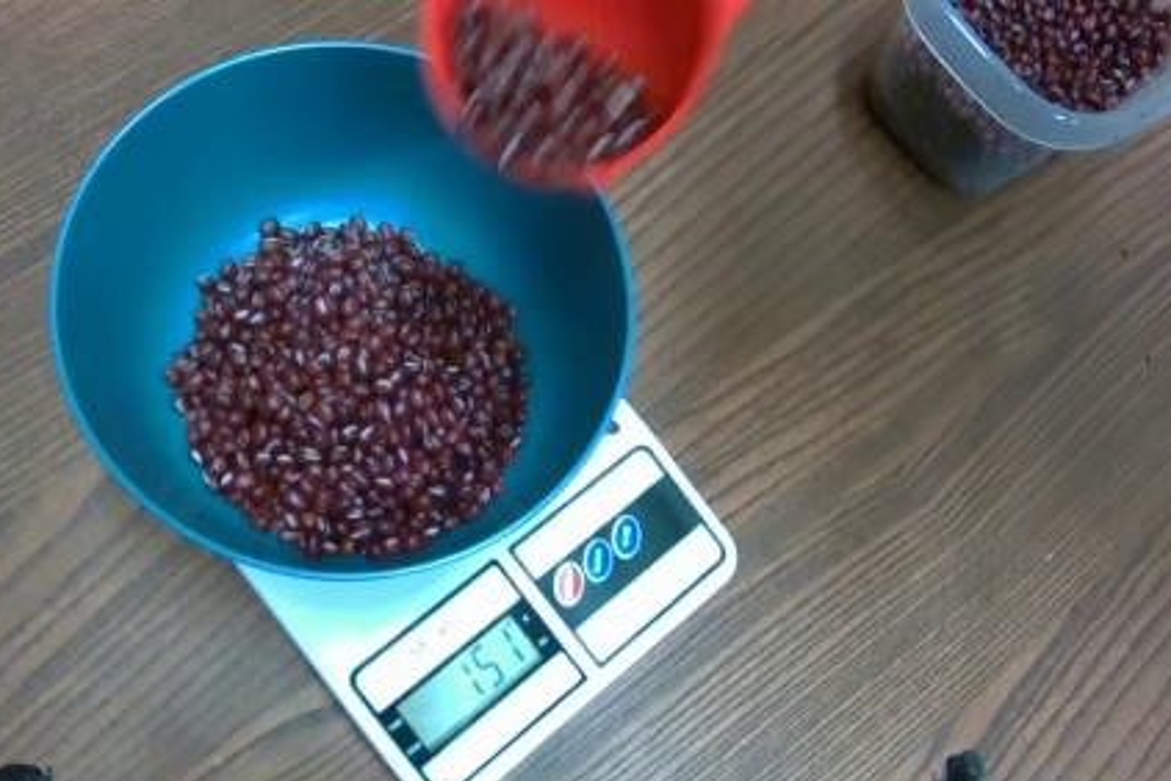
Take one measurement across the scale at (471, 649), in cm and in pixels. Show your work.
True size ≈ 15.2 cm
Edge pixels: (338, 700), (665, 453)
Size in pixels = √((665 − 338)² + (700 − 453)²) = 410 px
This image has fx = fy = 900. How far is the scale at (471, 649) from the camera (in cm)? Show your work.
Depth = focal length × true size / size in pixels = 900 × 15.2 / 410 = 33.4 cm
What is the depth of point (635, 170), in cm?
39.9
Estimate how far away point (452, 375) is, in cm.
30.7
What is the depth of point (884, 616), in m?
0.364
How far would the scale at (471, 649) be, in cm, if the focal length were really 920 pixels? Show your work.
Depth = focal length × true size / size in pixels = 920 × 15.2 / 410 = 34.1 cm
